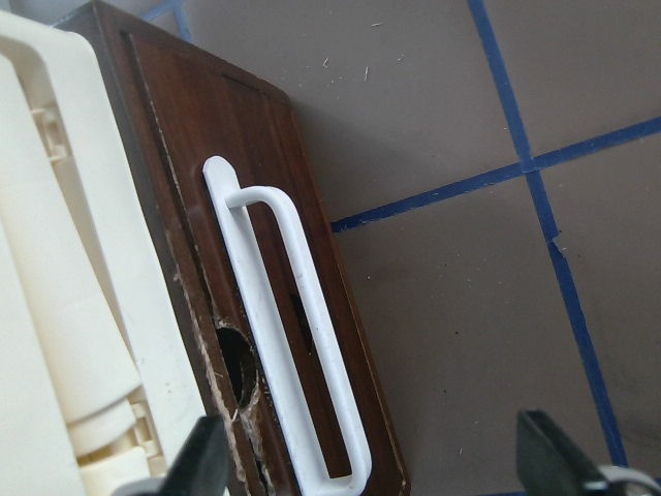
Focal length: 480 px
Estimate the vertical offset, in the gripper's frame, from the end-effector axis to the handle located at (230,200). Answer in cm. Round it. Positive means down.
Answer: -7
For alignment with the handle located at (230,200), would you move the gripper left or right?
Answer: left
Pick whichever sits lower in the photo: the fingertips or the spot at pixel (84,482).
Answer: the spot at pixel (84,482)
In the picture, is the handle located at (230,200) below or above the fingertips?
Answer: above
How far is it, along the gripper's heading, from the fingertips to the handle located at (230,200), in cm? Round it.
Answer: 9
